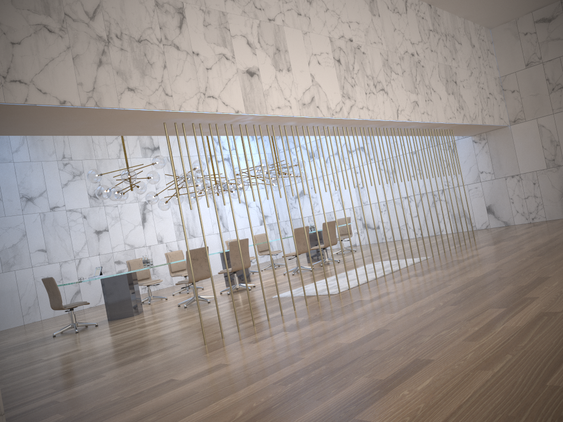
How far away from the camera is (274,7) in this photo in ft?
21.3

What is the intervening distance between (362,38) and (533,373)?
20.9 feet

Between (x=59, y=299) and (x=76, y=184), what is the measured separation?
5.04 metres

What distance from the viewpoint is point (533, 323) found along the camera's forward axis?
147 inches

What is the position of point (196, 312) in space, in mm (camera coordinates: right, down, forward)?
(-1361, 1624, 7763)

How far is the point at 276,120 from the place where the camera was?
21.3ft

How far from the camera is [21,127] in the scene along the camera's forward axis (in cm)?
466

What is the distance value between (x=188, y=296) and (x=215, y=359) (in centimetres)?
607

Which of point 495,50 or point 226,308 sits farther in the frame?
point 495,50

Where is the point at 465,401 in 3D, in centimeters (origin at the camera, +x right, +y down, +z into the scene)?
(98, 102, 259)

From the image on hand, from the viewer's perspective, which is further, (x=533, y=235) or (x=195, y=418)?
(x=533, y=235)

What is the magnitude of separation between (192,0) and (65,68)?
1.86 m

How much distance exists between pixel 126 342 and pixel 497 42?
36.8 feet

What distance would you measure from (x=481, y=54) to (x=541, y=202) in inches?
154

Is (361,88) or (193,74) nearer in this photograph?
(193,74)

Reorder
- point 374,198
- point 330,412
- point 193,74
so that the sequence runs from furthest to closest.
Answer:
point 374,198 → point 193,74 → point 330,412

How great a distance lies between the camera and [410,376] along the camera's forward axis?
3.12m

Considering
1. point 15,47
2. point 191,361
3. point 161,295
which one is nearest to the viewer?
point 15,47

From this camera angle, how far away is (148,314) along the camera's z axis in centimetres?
870

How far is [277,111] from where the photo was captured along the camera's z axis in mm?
6230

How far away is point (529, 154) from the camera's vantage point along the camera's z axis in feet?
39.5

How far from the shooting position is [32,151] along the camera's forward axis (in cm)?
1176

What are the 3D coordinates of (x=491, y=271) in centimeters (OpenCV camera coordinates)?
(274, 79, 637)
